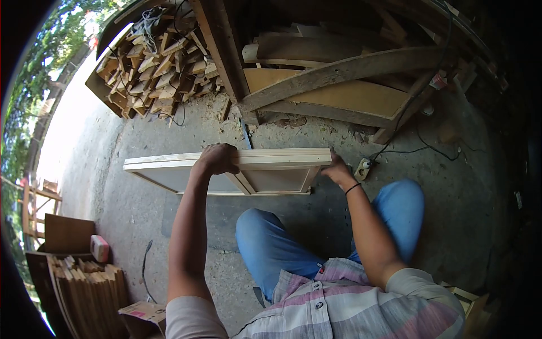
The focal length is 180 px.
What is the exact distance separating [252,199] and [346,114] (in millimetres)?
572

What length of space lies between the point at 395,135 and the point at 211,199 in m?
1.081

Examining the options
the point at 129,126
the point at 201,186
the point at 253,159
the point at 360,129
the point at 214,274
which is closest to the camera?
the point at 201,186

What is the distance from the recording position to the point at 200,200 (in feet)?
1.104

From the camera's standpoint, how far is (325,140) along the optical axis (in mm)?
870

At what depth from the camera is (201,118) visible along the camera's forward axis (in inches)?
38.69

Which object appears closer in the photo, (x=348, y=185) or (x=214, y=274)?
(x=348, y=185)

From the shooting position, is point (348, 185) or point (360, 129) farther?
point (360, 129)

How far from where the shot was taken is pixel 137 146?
3.190ft

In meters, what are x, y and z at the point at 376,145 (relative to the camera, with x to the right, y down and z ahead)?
(0.578, -0.144, 0.834)

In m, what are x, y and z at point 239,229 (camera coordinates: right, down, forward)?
(-0.103, 0.194, 0.564)

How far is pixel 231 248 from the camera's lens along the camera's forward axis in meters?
0.753

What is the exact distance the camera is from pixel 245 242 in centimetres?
52.2

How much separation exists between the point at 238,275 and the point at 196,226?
563 millimetres

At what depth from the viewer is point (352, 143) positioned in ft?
2.801

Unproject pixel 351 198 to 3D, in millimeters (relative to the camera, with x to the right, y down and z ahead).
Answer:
(208, 67, 418)

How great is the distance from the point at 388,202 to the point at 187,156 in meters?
0.555

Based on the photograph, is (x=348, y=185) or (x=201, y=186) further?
(x=348, y=185)

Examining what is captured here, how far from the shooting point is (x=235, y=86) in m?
0.622

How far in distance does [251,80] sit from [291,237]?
1.876 ft

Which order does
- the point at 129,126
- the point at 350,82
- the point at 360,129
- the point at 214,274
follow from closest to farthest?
the point at 350,82
the point at 214,274
the point at 360,129
the point at 129,126

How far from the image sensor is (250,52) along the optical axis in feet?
1.939

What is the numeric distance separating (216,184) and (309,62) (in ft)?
2.102
